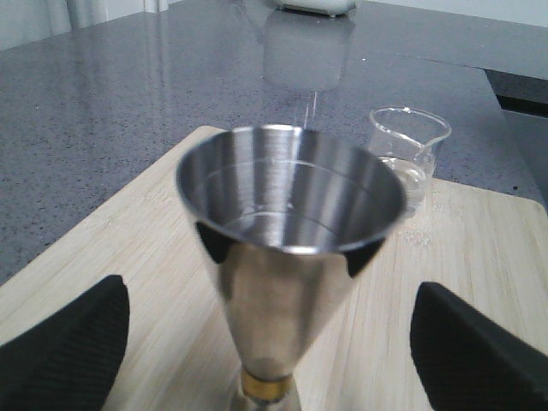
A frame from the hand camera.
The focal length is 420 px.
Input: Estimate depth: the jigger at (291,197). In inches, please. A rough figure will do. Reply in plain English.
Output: The camera is separated from the jigger at (291,197) by 4 inches.
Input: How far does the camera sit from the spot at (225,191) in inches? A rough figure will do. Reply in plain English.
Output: In camera coordinates, the spot at (225,191) has a depth of 4 inches.
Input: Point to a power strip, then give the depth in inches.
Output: I don't see a power strip.
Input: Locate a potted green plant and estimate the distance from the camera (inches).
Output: I don't see the potted green plant anywhere in the frame.
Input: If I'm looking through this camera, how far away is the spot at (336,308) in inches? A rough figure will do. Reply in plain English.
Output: Seen from the camera, the spot at (336,308) lies at a depth of 4 inches.
